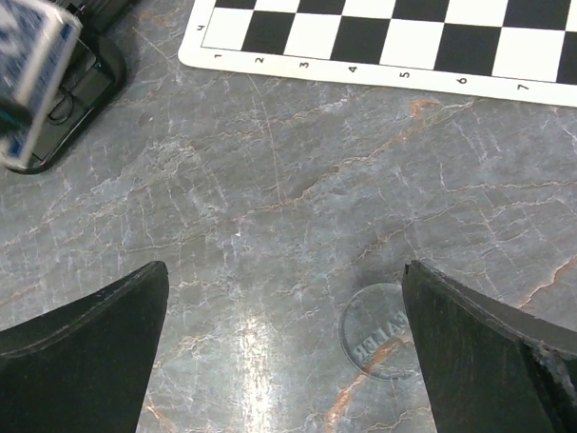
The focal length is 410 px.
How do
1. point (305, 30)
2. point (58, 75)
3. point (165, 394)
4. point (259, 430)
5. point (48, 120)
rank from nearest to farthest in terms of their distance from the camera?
point (58, 75), point (259, 430), point (165, 394), point (305, 30), point (48, 120)

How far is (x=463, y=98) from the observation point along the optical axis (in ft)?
0.88

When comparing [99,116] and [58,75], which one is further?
[99,116]

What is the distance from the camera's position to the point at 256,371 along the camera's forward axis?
26.6cm

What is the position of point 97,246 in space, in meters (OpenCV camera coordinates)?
(-0.151, 0.023, 0.324)

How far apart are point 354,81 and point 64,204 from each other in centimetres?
25.5

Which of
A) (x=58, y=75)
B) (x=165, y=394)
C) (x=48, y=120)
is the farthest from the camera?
(x=48, y=120)

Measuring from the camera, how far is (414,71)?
0.923ft

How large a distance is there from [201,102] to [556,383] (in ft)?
1.01

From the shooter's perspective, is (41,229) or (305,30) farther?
(41,229)

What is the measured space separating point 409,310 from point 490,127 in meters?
0.17

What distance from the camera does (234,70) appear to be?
1.061 feet

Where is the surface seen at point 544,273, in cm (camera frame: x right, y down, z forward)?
(14.7, 3.3, 23.3)

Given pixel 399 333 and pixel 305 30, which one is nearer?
pixel 399 333

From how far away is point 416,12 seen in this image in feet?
0.95

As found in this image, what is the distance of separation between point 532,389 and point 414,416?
0.19 metres

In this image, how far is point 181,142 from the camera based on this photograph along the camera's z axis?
32.4 centimetres

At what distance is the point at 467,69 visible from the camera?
271mm

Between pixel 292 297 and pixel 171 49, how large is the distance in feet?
0.76

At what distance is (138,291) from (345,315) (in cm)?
16.4

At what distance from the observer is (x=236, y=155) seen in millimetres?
307

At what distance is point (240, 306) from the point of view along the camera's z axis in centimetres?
27.9

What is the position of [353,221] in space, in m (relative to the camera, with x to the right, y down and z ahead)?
(0.043, 0.003, 0.271)
